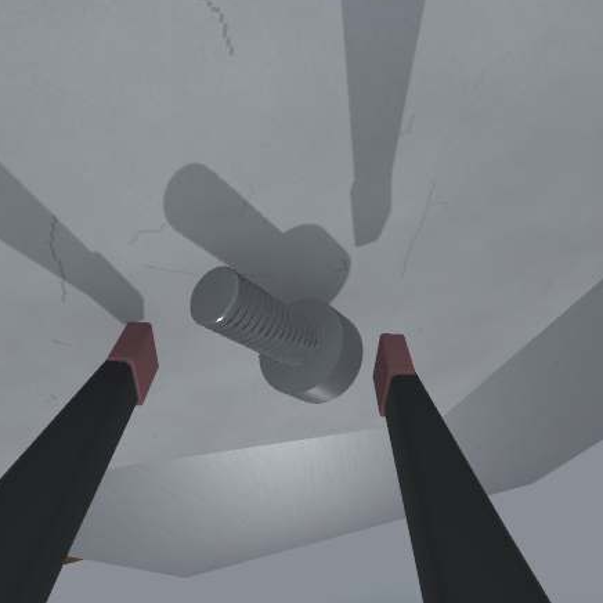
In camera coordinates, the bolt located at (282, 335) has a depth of 0.113 m.
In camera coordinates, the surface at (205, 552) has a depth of 0.502 m.
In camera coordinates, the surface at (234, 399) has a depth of 0.188 m.
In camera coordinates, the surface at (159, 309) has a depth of 0.126 m.
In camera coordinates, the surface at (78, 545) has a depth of 0.339 m.
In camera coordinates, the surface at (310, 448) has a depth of 0.275 m.
